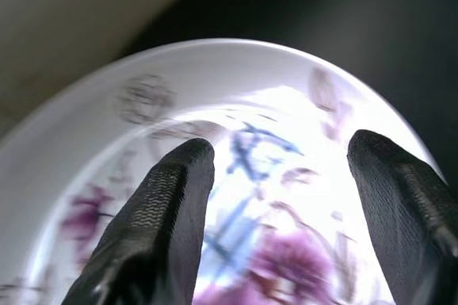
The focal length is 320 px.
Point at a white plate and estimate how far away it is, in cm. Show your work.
Position in the image: (74, 161)
Edge pixels: (218, 39), (218, 300)
Apparent size = 300 − 39 = 261 px
Physical size ≈ 12.6 cm
Depth = focal length × physical size / apparent size = 320 × 12.6 / 261 = 15.4 cm
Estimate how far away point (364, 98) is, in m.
0.149
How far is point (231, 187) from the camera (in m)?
0.157
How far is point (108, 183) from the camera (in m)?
0.167
